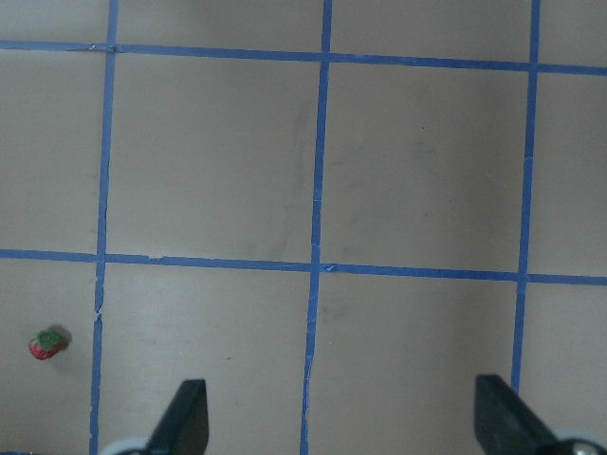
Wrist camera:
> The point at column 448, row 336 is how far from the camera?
roughly 50.5cm
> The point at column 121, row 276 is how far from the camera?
roughly 50.3cm
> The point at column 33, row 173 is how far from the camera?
roughly 50.0cm
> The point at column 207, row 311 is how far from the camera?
roughly 50.4cm
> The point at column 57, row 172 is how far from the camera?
roughly 50.0cm
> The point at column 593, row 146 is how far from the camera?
roughly 49.8cm
